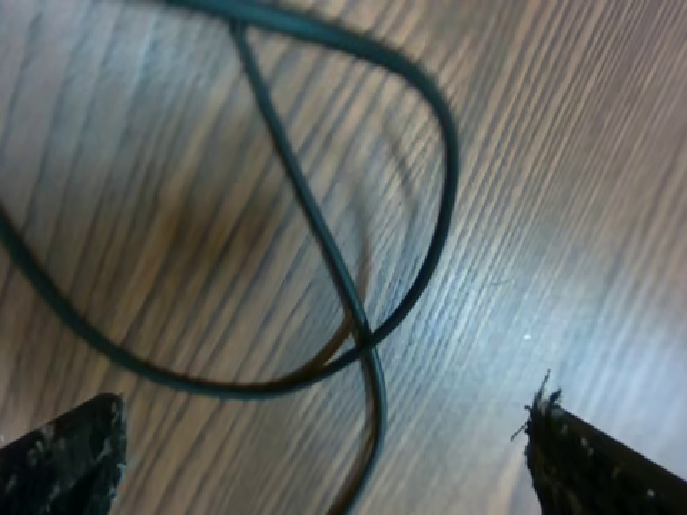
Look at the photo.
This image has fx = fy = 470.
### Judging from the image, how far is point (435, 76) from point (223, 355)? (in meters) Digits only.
0.115

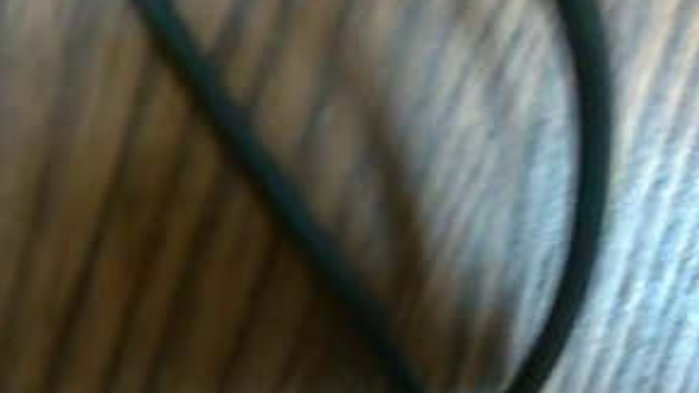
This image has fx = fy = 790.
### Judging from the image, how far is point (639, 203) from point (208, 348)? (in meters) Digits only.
0.065

